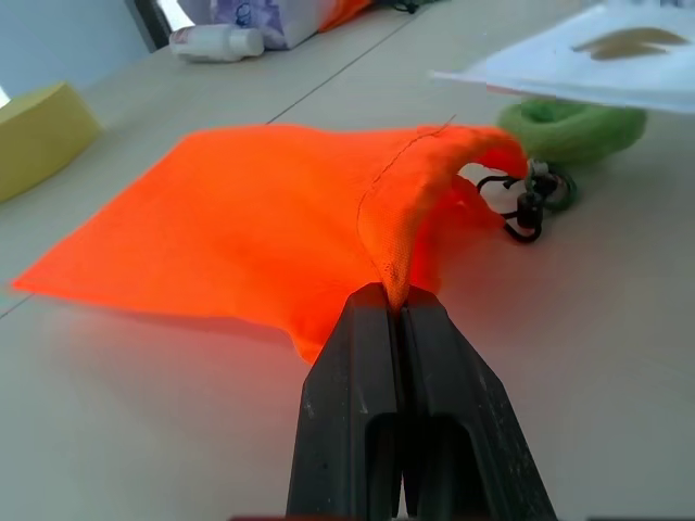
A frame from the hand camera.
Find the distance between the spot at (202, 58) and the spot at (27, 165). Report lengths in metres. Answer: 0.243 m
Find the distance between the spot at (194, 453) and the spot at (201, 351). Report lengths in metres. Answer: 0.041 m
Find the distance between the spot at (601, 143) and the spot at (24, 363). Report lengths in metres. Answer: 0.264 m
